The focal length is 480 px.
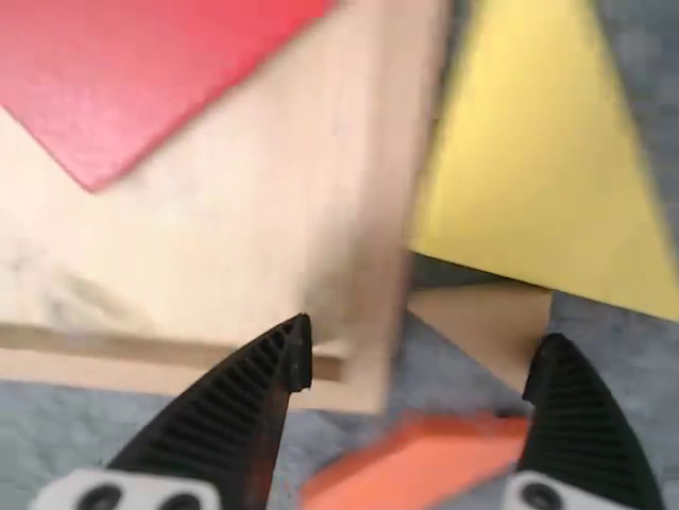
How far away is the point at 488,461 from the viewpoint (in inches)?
5.38

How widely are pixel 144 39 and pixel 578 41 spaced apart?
0.08m

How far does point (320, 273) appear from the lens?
119mm

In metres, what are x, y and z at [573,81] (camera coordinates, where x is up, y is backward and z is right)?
(0.034, -0.093, 0.043)

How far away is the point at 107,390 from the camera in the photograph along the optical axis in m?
0.14

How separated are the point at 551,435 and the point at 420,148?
0.196 ft

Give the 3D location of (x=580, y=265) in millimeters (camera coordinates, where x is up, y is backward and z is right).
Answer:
(-2, -107, 52)

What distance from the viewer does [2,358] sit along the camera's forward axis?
0.12m

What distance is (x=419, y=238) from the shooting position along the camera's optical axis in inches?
4.18

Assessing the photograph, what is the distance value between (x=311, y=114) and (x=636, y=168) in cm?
6.8

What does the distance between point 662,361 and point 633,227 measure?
0.162 feet

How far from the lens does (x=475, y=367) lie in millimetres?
132

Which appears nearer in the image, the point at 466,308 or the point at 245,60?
the point at 245,60

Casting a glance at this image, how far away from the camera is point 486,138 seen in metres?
0.10

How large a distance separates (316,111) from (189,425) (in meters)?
0.07

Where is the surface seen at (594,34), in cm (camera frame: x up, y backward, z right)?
(4.1, -9.0, 4.6)

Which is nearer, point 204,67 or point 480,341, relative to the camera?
point 204,67

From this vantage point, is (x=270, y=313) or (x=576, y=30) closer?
(x=576, y=30)

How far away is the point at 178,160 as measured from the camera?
10.8cm

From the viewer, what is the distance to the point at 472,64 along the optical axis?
0.09m

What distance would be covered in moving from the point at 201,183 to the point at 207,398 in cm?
4.8
